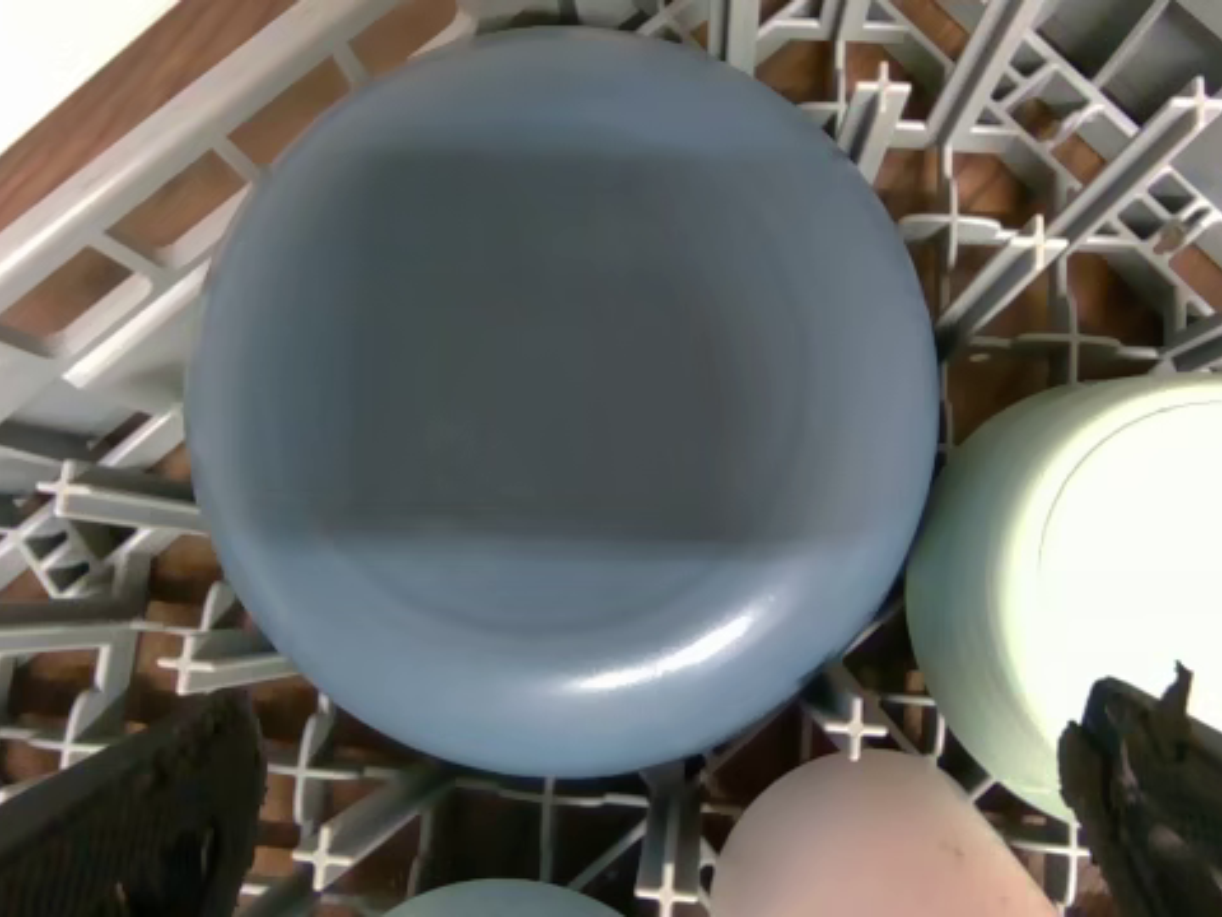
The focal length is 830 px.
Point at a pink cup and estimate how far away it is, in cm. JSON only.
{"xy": [864, 857], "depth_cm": 17.7}
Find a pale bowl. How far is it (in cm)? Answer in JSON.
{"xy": [1197, 587], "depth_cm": 17.3}
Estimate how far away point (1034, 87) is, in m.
0.279
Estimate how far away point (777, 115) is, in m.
0.193
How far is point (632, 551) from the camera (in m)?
0.177
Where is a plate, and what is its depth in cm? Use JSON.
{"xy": [558, 383], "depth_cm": 18.0}
